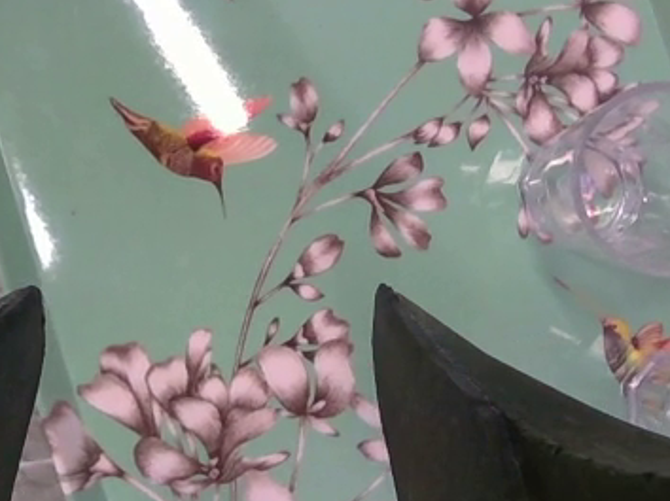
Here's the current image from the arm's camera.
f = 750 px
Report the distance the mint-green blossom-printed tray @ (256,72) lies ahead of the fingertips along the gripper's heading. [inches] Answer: I'd say 6.7 in.
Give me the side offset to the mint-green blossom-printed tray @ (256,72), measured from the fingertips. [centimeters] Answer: I'd say 1.5 cm right.
